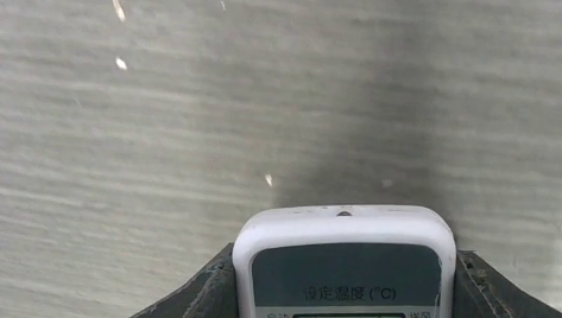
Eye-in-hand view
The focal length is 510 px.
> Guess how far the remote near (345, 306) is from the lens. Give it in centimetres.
The remote near (345, 306) lies at roughly 12 cm from the camera.
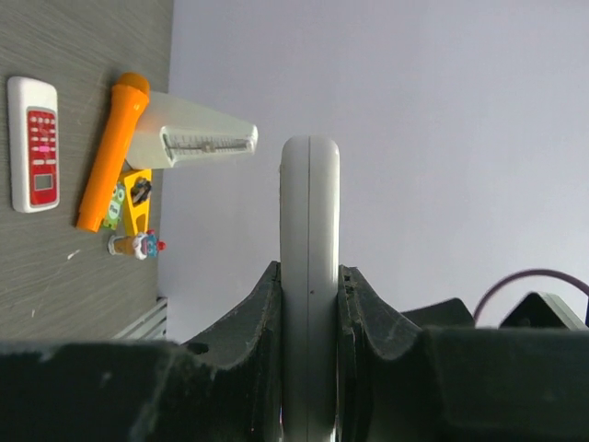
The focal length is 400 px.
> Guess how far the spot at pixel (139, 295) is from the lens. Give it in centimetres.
The spot at pixel (139, 295) lies at roughly 75 cm from the camera.
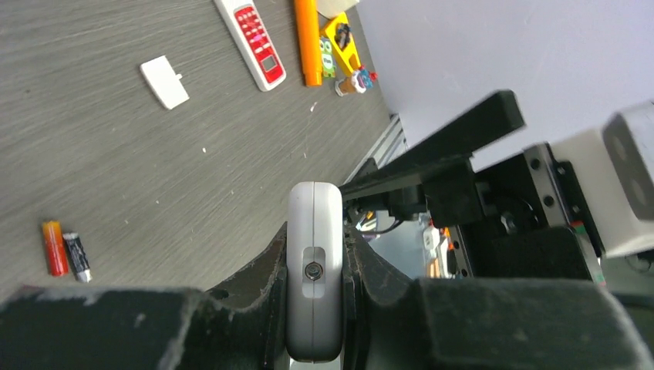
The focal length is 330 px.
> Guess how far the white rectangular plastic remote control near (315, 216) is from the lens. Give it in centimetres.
The white rectangular plastic remote control near (315, 216) lies at roughly 10 cm from the camera.
